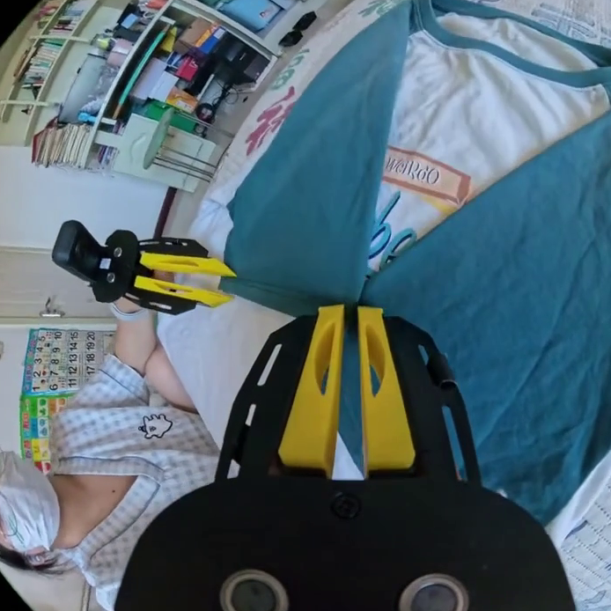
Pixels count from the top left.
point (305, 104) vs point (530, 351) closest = Point (530, 351).
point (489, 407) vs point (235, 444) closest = Point (235, 444).
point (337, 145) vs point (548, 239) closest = Point (548, 239).
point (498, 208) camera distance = 4.0 inches.
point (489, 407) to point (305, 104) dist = 11.9 inches.
